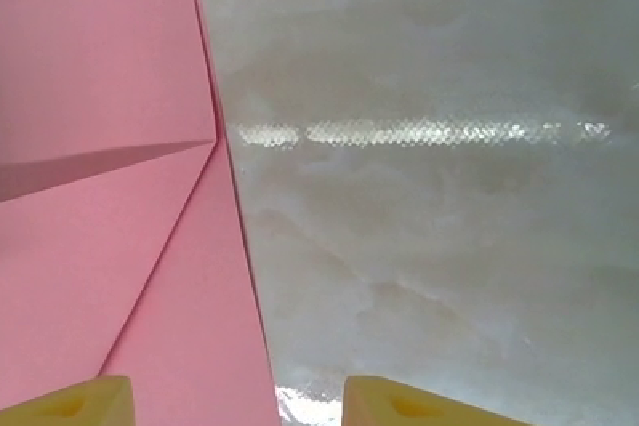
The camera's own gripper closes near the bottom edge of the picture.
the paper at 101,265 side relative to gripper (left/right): left
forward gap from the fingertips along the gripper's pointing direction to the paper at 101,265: 8 centimetres
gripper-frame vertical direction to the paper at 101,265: down
